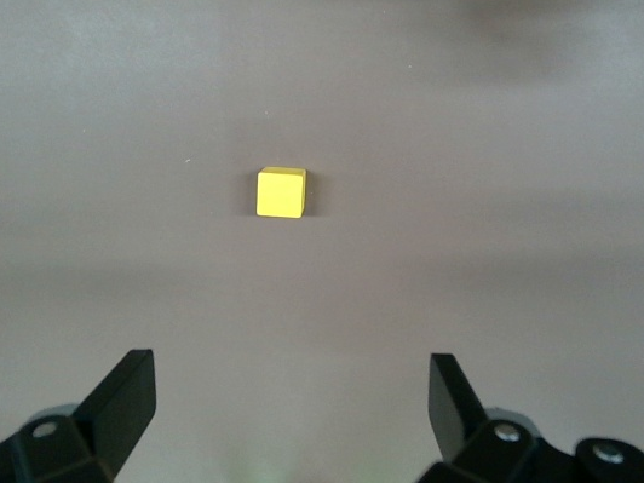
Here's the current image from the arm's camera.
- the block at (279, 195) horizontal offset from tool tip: 3.9 cm to the left.
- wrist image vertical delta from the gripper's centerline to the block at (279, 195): 1.7 cm up.
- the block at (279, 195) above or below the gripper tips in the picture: Above.
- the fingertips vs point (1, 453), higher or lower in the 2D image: Higher.
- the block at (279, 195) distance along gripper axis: 35.7 cm.
